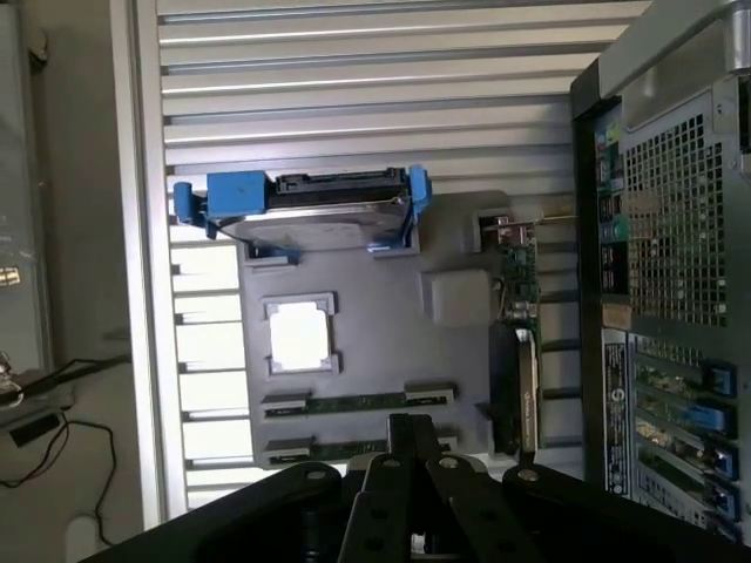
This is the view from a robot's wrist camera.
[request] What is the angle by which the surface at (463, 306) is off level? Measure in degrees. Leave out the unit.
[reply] 5
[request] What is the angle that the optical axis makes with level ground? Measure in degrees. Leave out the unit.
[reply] 90
